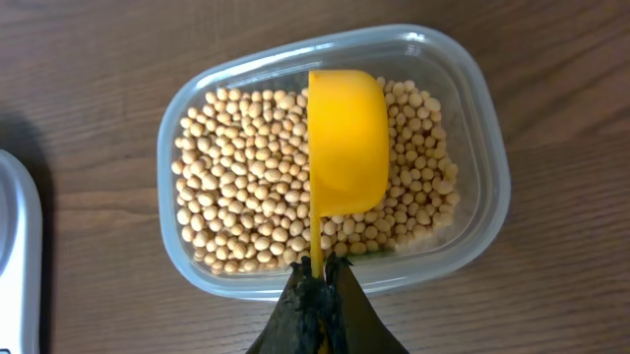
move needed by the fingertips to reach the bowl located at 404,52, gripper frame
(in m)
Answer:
Right: 0.044 metres, up: 0.061 metres, forward: 0.094 metres
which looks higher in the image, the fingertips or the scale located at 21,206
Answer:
The scale located at 21,206
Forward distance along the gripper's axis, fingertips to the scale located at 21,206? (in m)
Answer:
Roughly 0.132 metres
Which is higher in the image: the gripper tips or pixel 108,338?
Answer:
The gripper tips
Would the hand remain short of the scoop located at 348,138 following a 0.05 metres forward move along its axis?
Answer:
No
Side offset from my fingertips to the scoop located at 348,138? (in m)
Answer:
Right: 0.012 metres
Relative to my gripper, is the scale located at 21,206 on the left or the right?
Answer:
Left
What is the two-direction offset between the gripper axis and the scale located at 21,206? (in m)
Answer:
Left: 0.218 metres, down: 0.048 metres
